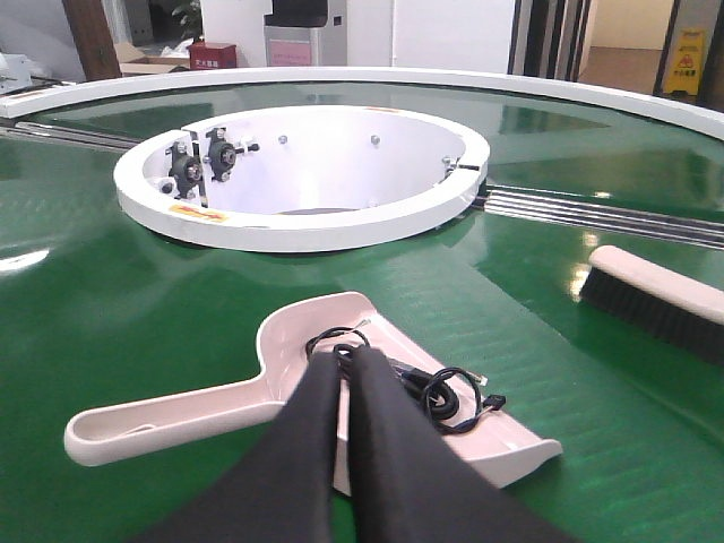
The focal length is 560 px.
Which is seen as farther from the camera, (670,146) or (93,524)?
(670,146)

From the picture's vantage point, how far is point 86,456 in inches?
11.27

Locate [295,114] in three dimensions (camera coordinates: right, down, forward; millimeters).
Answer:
(-109, -279, 1180)

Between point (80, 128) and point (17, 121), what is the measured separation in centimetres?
16.5

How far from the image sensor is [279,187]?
47.37 inches

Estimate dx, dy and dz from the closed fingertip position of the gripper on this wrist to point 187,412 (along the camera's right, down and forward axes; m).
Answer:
(-0.096, 0.069, 0.214)

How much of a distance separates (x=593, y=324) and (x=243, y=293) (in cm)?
35.0

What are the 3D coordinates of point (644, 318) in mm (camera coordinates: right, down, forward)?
(276, 67, 523)

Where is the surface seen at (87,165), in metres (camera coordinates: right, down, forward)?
(-0.446, -0.140, 0.968)

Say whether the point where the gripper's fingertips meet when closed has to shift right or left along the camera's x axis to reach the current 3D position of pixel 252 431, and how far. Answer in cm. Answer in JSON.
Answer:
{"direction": "left", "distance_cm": 7.0}

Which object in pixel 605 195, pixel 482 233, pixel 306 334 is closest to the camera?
pixel 306 334

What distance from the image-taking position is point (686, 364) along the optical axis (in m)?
0.48

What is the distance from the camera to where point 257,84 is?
1.67 m

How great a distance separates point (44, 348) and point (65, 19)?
1615 mm

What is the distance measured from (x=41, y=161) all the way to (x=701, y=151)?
3.913 feet

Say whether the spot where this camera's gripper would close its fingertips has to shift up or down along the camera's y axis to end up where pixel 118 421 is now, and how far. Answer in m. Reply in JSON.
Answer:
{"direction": "down", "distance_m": 0.068}

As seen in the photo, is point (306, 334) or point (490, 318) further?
point (490, 318)

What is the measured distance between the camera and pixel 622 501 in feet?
1.19

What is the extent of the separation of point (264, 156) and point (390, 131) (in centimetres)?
26.9

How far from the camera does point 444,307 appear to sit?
1.857 feet

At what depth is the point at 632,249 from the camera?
2.226 ft

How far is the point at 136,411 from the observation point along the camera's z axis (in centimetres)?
32.2

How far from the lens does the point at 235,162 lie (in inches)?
44.47

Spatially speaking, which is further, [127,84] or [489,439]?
[127,84]

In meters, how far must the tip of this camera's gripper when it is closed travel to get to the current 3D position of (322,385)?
0.02

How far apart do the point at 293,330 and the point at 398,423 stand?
0.40 metres

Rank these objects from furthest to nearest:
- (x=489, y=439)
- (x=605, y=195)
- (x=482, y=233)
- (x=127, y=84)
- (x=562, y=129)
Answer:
(x=127, y=84) → (x=562, y=129) → (x=605, y=195) → (x=482, y=233) → (x=489, y=439)
